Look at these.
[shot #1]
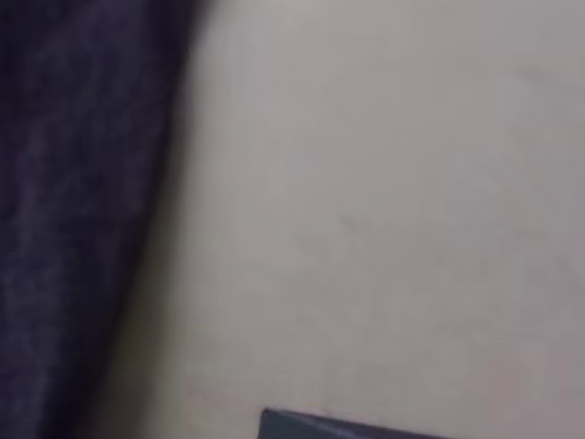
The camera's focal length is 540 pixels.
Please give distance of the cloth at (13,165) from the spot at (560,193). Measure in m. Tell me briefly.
Just about 0.174m.
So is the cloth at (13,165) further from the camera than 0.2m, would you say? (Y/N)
N
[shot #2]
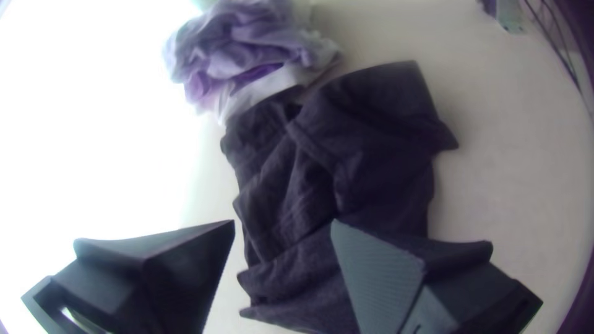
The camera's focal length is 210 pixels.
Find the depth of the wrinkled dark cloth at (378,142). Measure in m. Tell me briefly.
Estimated at 0.158m.
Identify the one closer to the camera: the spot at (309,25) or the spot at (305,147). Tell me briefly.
Should be the spot at (305,147).
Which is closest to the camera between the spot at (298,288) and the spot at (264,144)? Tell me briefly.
The spot at (298,288), I think.
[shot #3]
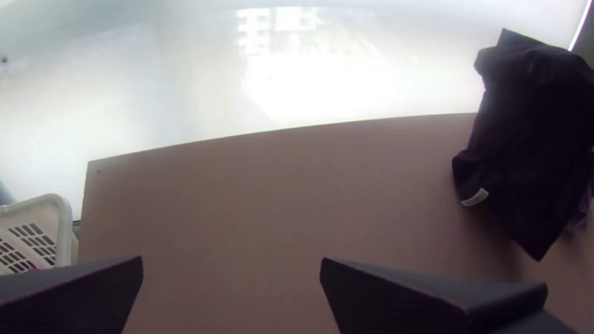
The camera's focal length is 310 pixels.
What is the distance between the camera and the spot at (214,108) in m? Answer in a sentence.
I'd say 0.605m.
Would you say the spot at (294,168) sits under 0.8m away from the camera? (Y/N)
Y
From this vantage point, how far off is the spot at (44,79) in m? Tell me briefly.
Roughly 0.410m from the viewpoint.
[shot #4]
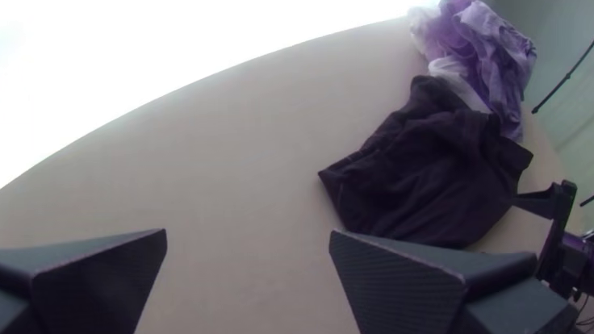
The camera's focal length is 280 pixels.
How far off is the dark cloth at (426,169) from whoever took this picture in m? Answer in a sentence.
That's 0.346m.
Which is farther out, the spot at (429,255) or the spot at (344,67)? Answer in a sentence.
The spot at (344,67) is more distant.
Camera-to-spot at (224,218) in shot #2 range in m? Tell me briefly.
0.316m or so.
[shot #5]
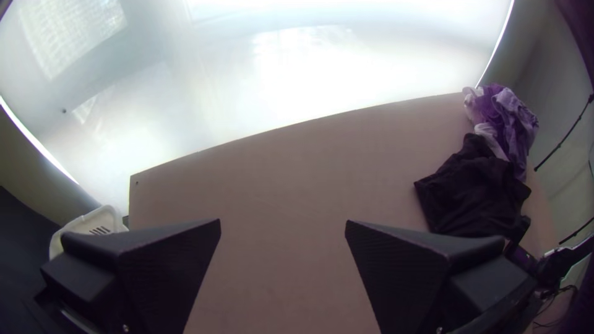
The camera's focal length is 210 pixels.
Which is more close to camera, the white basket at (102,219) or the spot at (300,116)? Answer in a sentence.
Pretty sure it's the white basket at (102,219).
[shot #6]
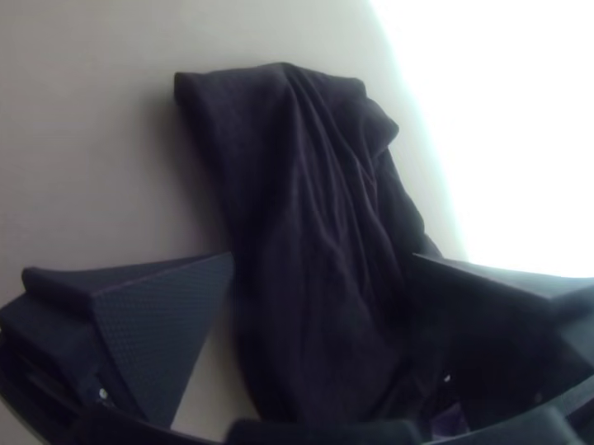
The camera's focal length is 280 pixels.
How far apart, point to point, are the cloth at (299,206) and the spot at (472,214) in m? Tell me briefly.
Roughly 0.503m in a straight line.
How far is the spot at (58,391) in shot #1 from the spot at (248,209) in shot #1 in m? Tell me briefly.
About 0.076m apart.
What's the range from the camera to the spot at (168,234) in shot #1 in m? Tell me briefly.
About 0.158m.
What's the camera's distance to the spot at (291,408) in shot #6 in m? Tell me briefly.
About 0.143m.
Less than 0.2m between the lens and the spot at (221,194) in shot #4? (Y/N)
N
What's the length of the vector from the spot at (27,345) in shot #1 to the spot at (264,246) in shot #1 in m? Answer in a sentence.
I get 0.075m.
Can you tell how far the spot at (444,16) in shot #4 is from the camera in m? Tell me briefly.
Estimated at 0.406m.
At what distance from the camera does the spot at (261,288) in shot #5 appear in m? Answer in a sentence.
It's roughly 0.289m from the lens.
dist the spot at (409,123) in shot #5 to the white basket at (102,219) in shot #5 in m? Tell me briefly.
Roughly 0.763m.
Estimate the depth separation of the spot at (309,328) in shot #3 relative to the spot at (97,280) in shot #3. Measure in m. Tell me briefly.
by 0.263m
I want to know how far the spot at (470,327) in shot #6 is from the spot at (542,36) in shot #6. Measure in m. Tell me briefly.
Around 0.635m.
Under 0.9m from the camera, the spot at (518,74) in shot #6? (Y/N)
Y
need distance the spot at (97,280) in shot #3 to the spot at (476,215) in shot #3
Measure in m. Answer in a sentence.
I get 0.543m.
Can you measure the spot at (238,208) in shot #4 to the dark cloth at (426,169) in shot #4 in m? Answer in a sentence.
That's roughly 0.249m.
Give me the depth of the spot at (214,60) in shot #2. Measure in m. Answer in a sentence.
The spot at (214,60) in shot #2 sits about 0.230m away.
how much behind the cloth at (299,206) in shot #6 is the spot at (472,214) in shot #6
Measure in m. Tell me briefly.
by 0.352m
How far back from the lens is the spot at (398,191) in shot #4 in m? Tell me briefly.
Roughly 0.333m from the viewpoint.
